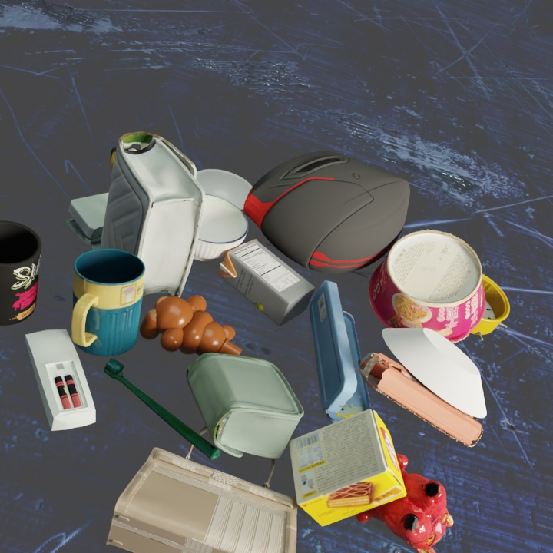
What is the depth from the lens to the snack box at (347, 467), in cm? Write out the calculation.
Opposite edges: (294, 486), (395, 449)
Actual size across the line of sight ~ 11.7 cm
Apparent size = sqrt((395 - 294)**2 + (486 - 449)**2) = 108 px
Focal length ~ 700 px
Distance from the camera = focal length * actual size / apparent size = 700 * 11.7 / 108 = 75.8 cm
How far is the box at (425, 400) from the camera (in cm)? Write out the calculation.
Opposite edges: (361, 359), (480, 438)
Actual size across the line of sight ~ 18.2 cm
Apparent size = sqrt((480 - 361)**2 + (438 - 359)**2) = 143 px
Distance from the camera = focal length * actual size / apparent size = 700 * 18.2 / 143 = 89.1 cm
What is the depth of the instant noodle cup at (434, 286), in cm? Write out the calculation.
Opposite edges: (368, 290), (484, 290)
Actual size across the line of sight ~ 17.4 cm
Apparent size = 484 - 368 = 116 px
Distance from the camera = focal length * actual size / apparent size = 700 * 17.4 / 116 = 105.0 cm
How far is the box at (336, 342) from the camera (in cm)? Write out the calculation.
Opposite edges: (323, 281), (349, 416)
Actual size across the line of sight ~ 18.2 cm
Apparent size = sqrt((349 - 323)**2 + (416 - 281)**2) = 137 px
Distance from the camera = focal length * actual size / apparent size = 700 * 18.2 / 137 = 93.0 cm
